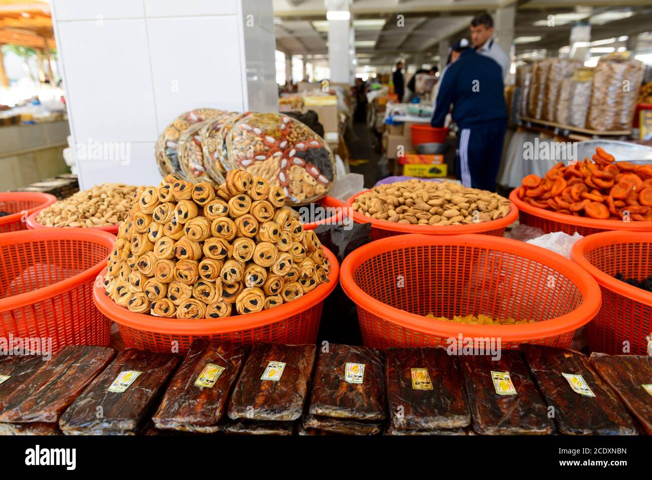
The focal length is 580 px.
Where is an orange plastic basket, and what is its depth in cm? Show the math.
Pixel: (465, 291)
Edges: (341, 286), (598, 297)
Size in the image = sqrt((598 - 341)**2 + (297 - 286)**2) = 257 px
True size ~ 50.8 cm
Depth = focal length * true size / size in the image = 580 * 50.8 / 257 = 114.6 cm
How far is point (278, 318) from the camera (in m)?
0.90
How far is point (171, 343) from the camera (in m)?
0.91
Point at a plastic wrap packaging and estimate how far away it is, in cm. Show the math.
Pixel: (120, 395)
Edges: (66, 434), (176, 354)
Size in the image = sqrt((176 - 66)**2 + (434 - 354)**2) = 136 px
True size ~ 18.6 cm
Depth = focal length * true size / size in the image = 580 * 18.6 / 136 = 79.3 cm
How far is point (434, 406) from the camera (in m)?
0.77
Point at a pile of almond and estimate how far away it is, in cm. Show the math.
Pixel: (430, 203)
Edges: (353, 202), (510, 206)
Size in the image = sqrt((510 - 353)**2 + (206 - 202)**2) = 157 px
True size ~ 36.5 cm
Depth = focal length * true size / size in the image = 580 * 36.5 / 157 = 134.8 cm
